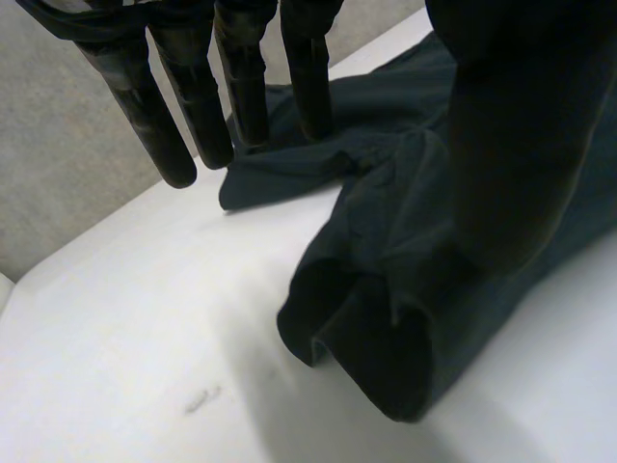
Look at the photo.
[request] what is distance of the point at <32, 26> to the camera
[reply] Maybe 22.6 inches.
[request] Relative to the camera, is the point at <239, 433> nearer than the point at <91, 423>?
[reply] yes
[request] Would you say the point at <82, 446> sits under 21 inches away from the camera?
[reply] yes
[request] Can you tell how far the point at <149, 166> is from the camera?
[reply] Close to 28.0 inches.
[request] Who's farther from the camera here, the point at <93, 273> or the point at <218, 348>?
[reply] The farther one is the point at <93, 273>.
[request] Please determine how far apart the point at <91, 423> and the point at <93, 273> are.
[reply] That's roughly 11.2 inches.
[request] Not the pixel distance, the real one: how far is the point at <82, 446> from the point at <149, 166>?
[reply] I'd say 21.5 inches.
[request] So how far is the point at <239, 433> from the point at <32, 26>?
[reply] Around 26.7 inches, point to point.
